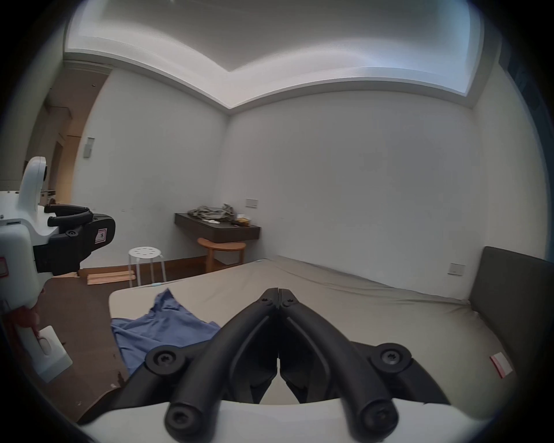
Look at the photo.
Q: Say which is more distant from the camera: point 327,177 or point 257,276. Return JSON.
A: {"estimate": "point 327,177"}
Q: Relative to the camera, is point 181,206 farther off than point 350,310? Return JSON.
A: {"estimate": true}
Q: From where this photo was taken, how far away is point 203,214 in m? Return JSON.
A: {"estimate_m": 1.71}
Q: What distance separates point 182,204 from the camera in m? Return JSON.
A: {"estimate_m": 1.93}
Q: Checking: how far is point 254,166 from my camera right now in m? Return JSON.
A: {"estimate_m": 1.91}
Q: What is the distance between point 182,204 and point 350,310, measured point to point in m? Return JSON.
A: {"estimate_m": 2.14}
